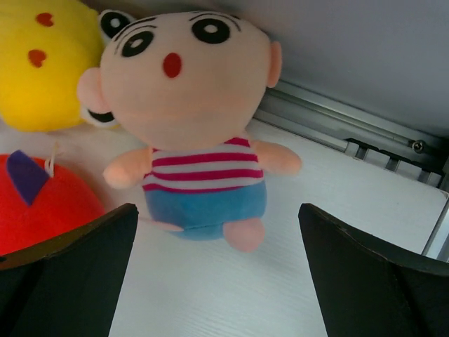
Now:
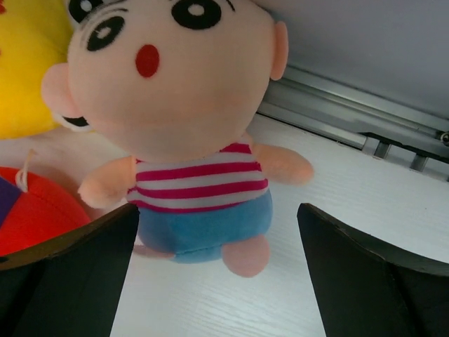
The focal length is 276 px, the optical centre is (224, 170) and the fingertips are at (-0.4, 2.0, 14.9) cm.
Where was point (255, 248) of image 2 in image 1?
[252, 227]
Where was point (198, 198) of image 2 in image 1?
[204, 181]
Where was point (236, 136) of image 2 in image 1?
[238, 131]
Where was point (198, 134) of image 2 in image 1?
[208, 126]
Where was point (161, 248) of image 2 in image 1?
[171, 223]
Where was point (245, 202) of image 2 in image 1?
[243, 187]
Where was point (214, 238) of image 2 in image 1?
[217, 216]
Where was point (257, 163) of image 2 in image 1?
[254, 155]
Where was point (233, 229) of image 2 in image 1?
[233, 210]
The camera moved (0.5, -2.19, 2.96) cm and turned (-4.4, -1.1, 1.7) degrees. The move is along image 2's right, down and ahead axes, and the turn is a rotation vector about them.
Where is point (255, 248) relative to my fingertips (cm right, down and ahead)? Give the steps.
Match in image 1: (252, 227)
Lens distortion: small
With the camera's turn undone = (252, 227) rotated by (4.4, 1.1, -1.7) degrees = (258, 204)
Parallax in y = 204 − 248 = -44 px
Pixels from centre = 204 − 170 = 34 px
Depth = (focal length × move down − pixels from centre × move ahead) / parallax = (276 × (-2.19) − 34 × 2.96) / (-44) = (-604.44 − 100.64) / (-44) = -705.08 / (-44) = 16.0 cm
Right of the camera = (x − centre x) × depth / focal length = (255 − 224) × 16.0 / 276 = 1.8 cm
Down from the camera = (y − centre y) × depth / focal length = (248 − 170) × 16.0 / 276 = 4.5 cm
From the fingertips = (right, down, depth) − fingertips = (1.8, 4.5, 16.0) − (-0.4, 2.0, 14.9) = (2.2, 2.5, 1.1) cm
Would closing now pinch that exact spot? no
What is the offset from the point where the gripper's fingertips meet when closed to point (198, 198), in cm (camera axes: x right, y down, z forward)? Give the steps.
Match in image 1: (204, 181)
Lens distortion: small
With the camera's turn undone = (204, 181) rotated by (4.4, 1.1, -1.7) degrees = (209, 160)
Parallax in y = 160 − 198 = -38 px
Pixels from centre = 160 − 170 = -10 px
Depth = (focal length × move down − pixels from centre × move ahead) / parallax = (276 × (-2.19) − (-10) × 2.96) / (-38) = (-604.44 − (-29.6)) / (-38) = -574.84 / (-38) = 15.1 cm
Right of the camera = (x − centre x) × depth / focal length = (198 − 224) × 15.1 / 276 = -1.4 cm
Down from the camera = (y − centre y) × depth / focal length = (198 − 170) × 15.1 / 276 = 1.5 cm
From the fingertips = (right, down, depth) − fingertips = (-1.4, 1.5, 15.1) − (-0.4, 2.0, 14.9) = (-1.0, -0.5, 0.2) cm
Would closing now pinch that exact spot? yes
